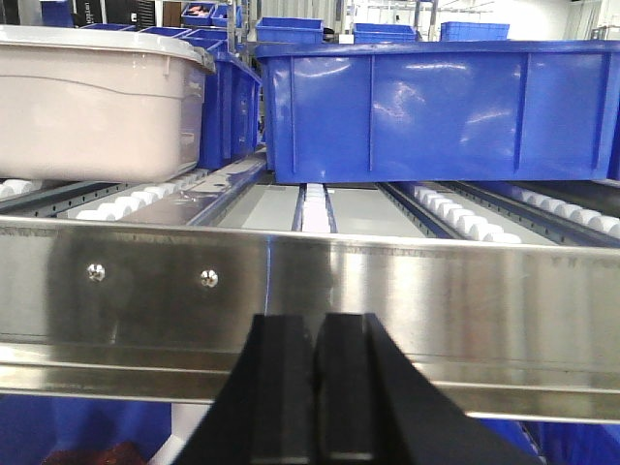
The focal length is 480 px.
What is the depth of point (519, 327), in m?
0.247
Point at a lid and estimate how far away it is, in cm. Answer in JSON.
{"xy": [24, 36], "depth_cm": 44.5}
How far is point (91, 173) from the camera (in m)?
0.498
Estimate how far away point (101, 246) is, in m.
0.237
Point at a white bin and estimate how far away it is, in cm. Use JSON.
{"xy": [102, 106], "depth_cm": 47.5}
